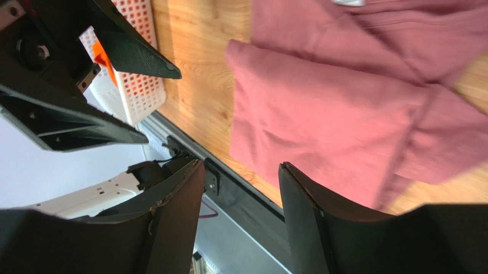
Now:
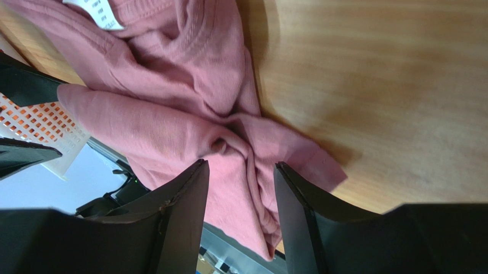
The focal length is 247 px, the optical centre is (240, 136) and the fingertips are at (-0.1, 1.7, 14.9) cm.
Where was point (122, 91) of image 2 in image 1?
[297, 53]
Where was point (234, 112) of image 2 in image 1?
[434, 82]
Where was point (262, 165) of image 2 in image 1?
[422, 135]
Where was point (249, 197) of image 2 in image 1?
[391, 161]
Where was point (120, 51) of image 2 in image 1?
[349, 19]
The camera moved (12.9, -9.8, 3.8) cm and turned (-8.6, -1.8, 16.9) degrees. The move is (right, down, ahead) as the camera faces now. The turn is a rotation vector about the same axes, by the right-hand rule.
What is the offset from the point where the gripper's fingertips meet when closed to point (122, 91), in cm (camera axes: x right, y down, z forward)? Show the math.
In image 1: (297, 53)
Lens distortion: small
Corrected for the turn = (297, 53) rotated by (8.6, 1.8, -16.9) degrees = (275, -7)
Shift in x = 275 - 122 = 153 px
Pixels from centre = 275 - 240 = 35 px
Depth = (focal length · move right - pixels from centre · move ahead) / shift = (247 · 12.9 - 35 · 3.8) / 153 = (3186.3 - 133) / 153 = 3053.3 / 153 = 20.0 cm
Right of the camera ≈ -9.7 cm
Down from the camera ≈ -3.6 cm
From the fingertips = (right, down, depth) - fingertips = (-9.7, -3.6, 20.0) - (-0.1, 1.7, 14.9) = (-9.6, -5.3, 5.1) cm
Is that point where the fingertips would close? no
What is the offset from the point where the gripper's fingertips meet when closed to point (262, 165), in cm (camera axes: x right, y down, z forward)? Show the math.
In image 1: (422, 135)
Lens distortion: small
Corrected for the turn = (422, 135) rotated by (8.6, 1.8, -16.9) degrees = (425, 40)
Shift in x = 425 - 262 = 163 px
Pixels from centre = 425 - 240 = 185 px
Depth = (focal length · move right - pixels from centre · move ahead) / shift = (247 · 12.9 - 185 · 3.8) / 163 = (3186.3 - 703) / 163 = 2483.3 / 163 = 15.2 cm
Right of the camera = (x - centre x) · depth / focal length = (262 - 240) · 15.2 / 247 = 1.4 cm
Down from the camera = (y - centre y) · depth / focal length = (165 - 136) · 15.2 / 247 = 1.8 cm
From the fingertips = (right, down, depth) - fingertips = (1.4, 1.8, 15.2) - (-0.1, 1.7, 14.9) = (1.5, 0.1, 0.3) cm
Is that point where the fingertips would close? yes
